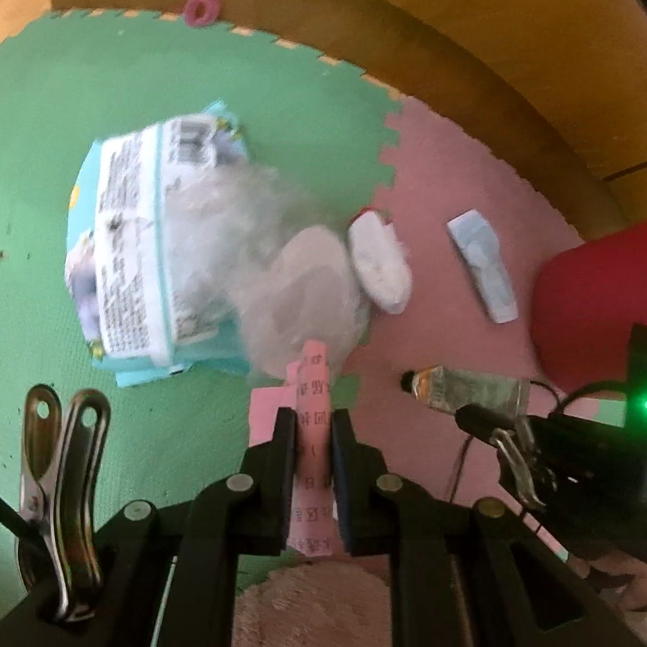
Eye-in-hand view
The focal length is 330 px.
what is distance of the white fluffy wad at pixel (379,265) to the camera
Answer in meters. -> Roughly 0.250 meters.
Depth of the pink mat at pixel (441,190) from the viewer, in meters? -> Maybe 0.332 meters.
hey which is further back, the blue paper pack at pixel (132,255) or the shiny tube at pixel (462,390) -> The shiny tube is deeper.
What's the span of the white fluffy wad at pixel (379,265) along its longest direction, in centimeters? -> 8.7 centimeters or so.
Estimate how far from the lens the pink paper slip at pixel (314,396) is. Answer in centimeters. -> Close to 11.9 centimeters.
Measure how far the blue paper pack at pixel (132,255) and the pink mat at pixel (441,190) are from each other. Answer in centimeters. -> My estimate is 32.0 centimeters.
